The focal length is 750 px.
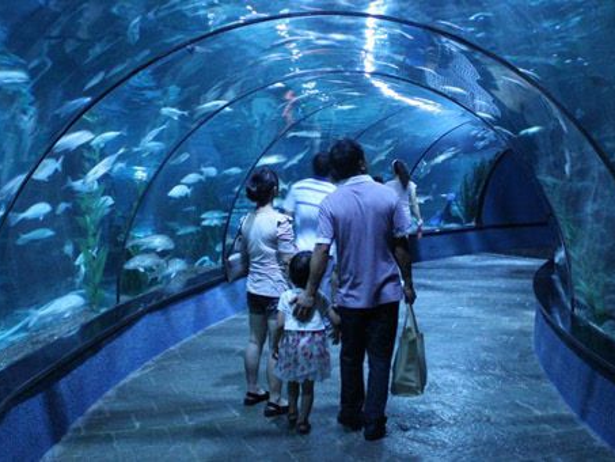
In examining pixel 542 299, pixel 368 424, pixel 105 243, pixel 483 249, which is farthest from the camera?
pixel 483 249

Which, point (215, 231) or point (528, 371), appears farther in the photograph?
point (215, 231)

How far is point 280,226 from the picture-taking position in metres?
5.68

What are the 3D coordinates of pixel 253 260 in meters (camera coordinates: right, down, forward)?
(-0.41, 0.22, 5.76)

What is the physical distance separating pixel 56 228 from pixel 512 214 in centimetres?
1460

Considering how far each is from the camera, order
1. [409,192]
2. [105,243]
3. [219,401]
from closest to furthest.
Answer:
[219,401], [105,243], [409,192]

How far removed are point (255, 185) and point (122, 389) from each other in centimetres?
237

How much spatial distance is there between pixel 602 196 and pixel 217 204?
8294 millimetres

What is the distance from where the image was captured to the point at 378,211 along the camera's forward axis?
4997mm

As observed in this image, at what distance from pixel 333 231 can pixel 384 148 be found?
17356mm

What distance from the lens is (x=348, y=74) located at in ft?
42.3

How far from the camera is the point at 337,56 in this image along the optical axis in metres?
11.0

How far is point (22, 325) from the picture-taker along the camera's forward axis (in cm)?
807

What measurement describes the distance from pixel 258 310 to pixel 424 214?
2458cm

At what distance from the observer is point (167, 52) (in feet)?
25.7

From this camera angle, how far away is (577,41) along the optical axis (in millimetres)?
6001

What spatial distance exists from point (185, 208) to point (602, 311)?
7.84 m

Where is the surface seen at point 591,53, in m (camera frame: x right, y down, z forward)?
(2.25, -1.41, 5.87)

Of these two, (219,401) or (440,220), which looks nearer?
(219,401)

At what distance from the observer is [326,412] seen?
19.0 ft

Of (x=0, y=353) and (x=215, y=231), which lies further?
(x=215, y=231)

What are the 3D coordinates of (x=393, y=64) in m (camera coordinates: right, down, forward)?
(1.35, -2.63, 11.80)

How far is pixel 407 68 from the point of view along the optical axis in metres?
11.9
